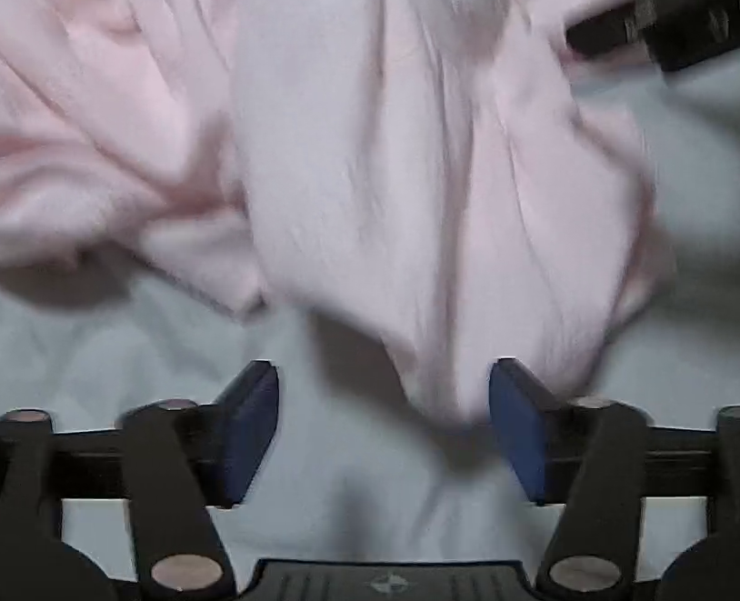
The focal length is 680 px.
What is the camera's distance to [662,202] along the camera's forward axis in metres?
0.30

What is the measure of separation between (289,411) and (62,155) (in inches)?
5.07

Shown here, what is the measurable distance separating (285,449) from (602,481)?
0.612 ft

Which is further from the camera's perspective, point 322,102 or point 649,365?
point 649,365

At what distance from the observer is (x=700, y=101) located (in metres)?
0.33

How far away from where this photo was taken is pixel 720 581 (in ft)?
0.19

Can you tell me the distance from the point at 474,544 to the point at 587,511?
17.7 centimetres

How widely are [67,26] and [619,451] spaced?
248 millimetres

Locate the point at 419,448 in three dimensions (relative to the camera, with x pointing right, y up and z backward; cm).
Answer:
(1.8, -5.6, -25.3)

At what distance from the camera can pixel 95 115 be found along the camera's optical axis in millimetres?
229

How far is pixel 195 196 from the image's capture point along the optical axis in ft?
0.82

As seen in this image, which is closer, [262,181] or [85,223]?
[262,181]

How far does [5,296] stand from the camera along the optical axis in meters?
0.28

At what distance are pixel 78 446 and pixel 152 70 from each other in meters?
0.18

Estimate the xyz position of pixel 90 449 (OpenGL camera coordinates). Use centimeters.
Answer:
(-4.1, -2.3, -9.4)

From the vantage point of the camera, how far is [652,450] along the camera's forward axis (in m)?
0.09

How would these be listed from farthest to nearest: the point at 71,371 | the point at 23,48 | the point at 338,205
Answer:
the point at 71,371
the point at 23,48
the point at 338,205

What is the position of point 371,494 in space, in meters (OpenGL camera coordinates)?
(0.000, -0.072, -0.247)

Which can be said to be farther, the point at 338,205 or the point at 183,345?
the point at 183,345

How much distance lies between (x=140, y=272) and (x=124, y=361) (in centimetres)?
4.0

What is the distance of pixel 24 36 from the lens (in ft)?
0.73

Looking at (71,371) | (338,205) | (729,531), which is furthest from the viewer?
(71,371)

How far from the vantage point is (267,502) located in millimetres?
246
